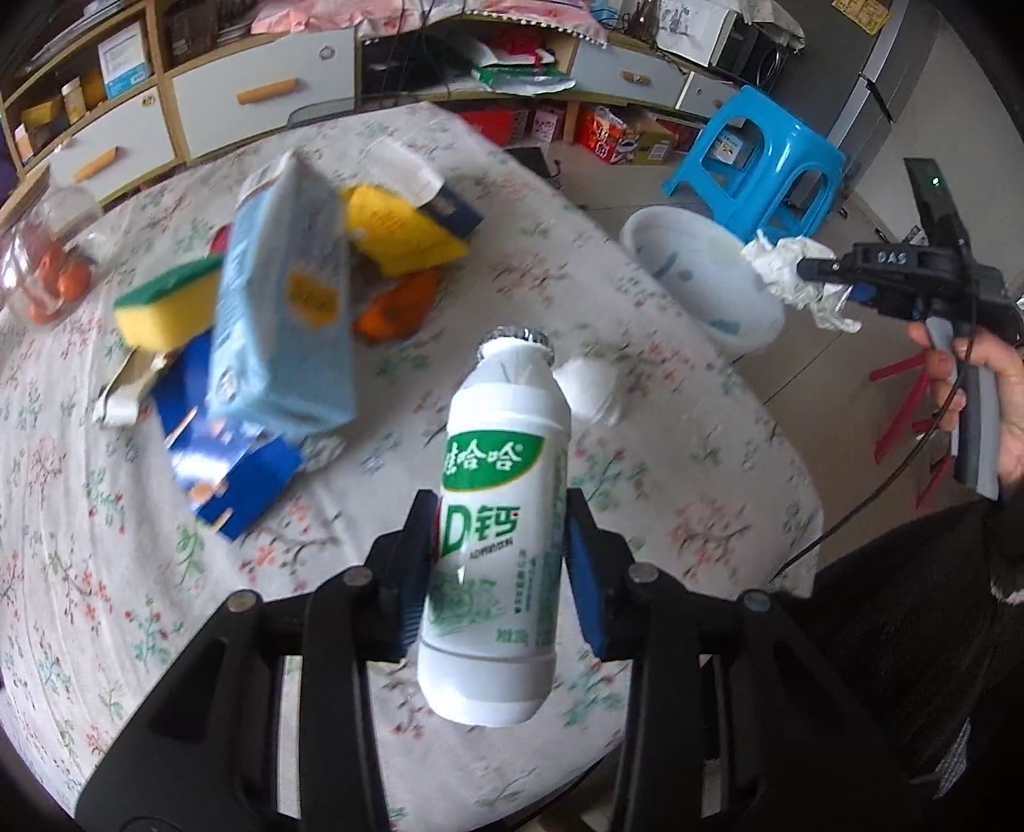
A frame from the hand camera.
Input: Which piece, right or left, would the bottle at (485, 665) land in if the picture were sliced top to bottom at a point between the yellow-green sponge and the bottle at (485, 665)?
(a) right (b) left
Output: a
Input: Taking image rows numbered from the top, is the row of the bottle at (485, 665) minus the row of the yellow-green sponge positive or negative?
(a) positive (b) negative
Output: a
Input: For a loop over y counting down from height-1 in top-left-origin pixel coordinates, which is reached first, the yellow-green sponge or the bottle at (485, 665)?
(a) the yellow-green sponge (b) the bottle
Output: b
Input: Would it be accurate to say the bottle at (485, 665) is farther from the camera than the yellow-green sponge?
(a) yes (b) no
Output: b
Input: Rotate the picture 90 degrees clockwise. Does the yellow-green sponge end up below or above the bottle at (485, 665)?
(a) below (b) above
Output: b
